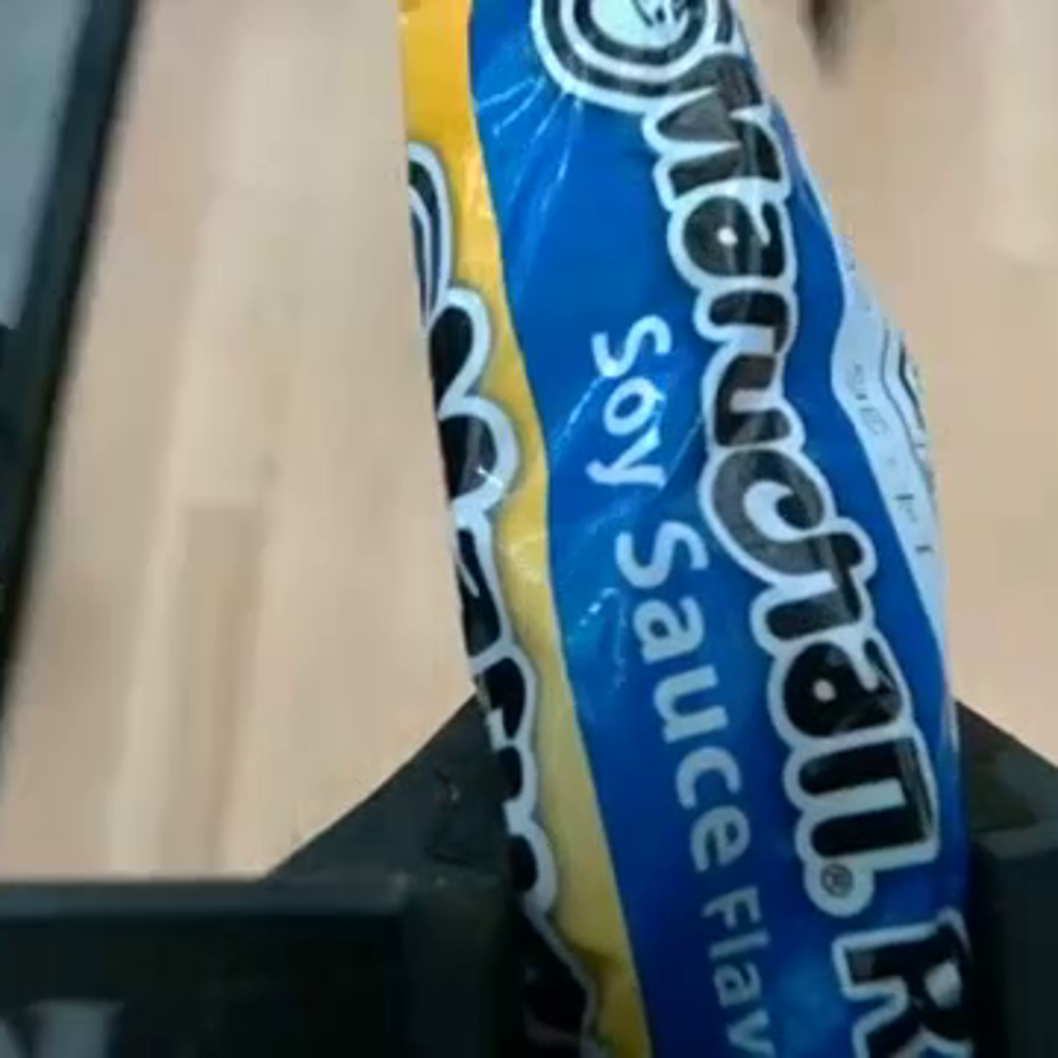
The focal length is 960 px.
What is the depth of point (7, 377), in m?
0.386
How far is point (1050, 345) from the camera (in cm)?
36.3
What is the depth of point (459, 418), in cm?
6.8
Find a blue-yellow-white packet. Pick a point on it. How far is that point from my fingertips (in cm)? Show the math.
Where the fingertips would meet: pixel (667, 693), depth ~ 10.9 cm
Blue-yellow-white packet: pixel (680, 421), depth ~ 6.2 cm
Ahead = object depth - fingertip depth = 6.2 - 10.9 = -4.7 cm
Right of the fingertips ~ -0.4 cm
Down from the fingertips ~ -2.5 cm
Total distance = sqrt(ahead**2 + right**2 + down**2) = sqrt((-4.7)**2 + (-0.4)**2 + (-2.5)**2) = 5.3 cm
